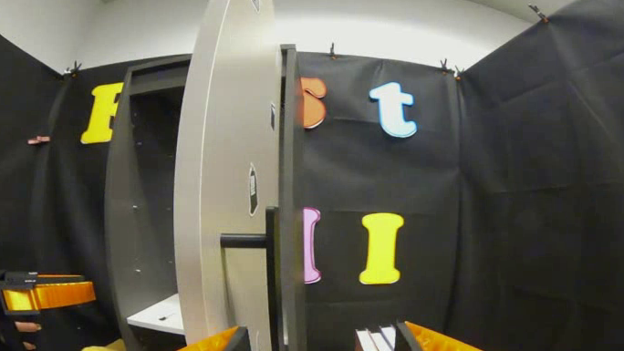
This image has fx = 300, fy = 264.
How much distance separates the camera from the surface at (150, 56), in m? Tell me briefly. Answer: Its depth is about 1.168 m.
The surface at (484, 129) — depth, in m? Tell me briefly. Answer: 1.037 m.
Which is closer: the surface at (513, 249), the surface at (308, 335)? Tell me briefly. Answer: The surface at (513, 249) is closer.
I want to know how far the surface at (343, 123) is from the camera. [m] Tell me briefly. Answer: I'd estimate 1.165 m.
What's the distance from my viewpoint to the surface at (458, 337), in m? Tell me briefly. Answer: It's 0.958 m away.
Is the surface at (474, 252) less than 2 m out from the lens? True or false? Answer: true
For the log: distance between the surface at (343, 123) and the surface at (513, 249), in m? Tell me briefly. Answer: Roughly 0.845 m in a straight line.
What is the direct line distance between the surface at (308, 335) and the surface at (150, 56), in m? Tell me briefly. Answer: Close to 1.606 m.
